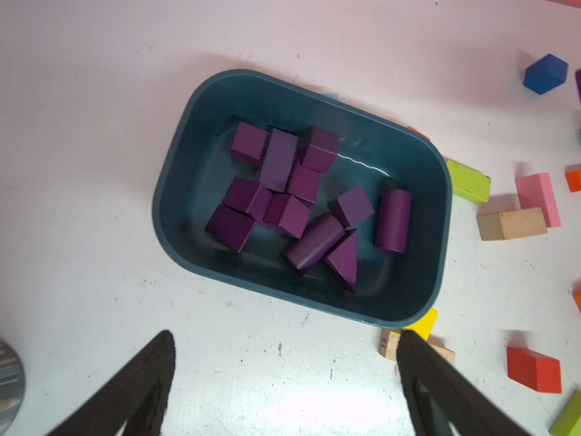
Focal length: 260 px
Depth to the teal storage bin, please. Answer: About 26.7 centimetres
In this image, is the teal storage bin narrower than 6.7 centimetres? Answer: No
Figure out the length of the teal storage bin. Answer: About 24.3 centimetres
